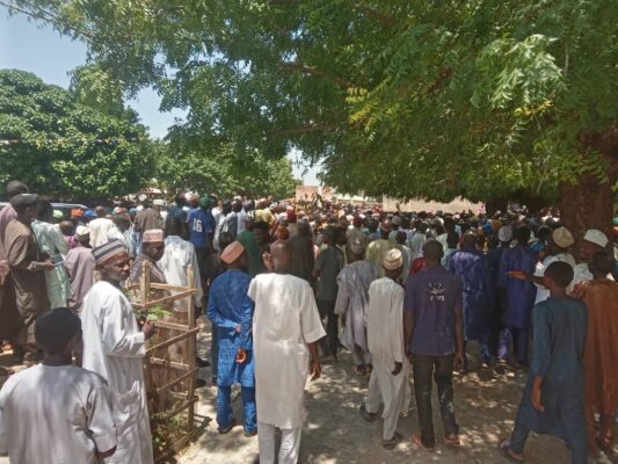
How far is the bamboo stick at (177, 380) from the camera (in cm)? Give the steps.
Edges: (157, 388), (195, 381)
True span ≈ 34.1 cm
Apparent span = √((195 - 157)² + (388 - 381)²) = 39 px
Focal length ≈ 420 px
Depth = focal length · true span / apparent span = 420 · 34.1 / 39 = 367.2 cm
